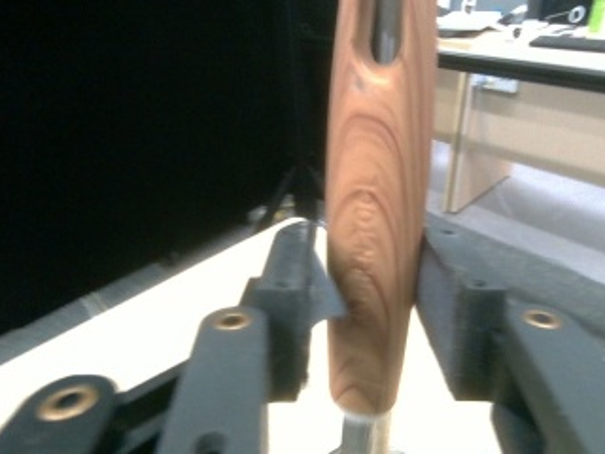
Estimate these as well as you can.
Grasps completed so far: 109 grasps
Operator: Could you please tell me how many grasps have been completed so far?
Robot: 109 grasps
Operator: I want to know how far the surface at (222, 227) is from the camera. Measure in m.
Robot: Around 1.6m.
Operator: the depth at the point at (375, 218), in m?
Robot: Around 0.1m.
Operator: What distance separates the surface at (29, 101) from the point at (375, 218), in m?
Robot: Around 1.3m.
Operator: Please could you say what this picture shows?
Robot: It shows a close view of an upright, wood-grained handle between the fingers of a dark gripper, with a desk in the background.
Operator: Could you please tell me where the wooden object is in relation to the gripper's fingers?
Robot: The wooden object is between the two dark gripper fingers.
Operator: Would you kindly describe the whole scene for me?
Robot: A dark gripper reaches in from the bottom of the view, with an upright piece of brown, grained wood between its fingers above a bright white surface. A large black area fills the left side of the view. At the upper right, a desk with various items on it stands on a grey floor.
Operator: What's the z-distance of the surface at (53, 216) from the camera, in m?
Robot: Around 1.2m.
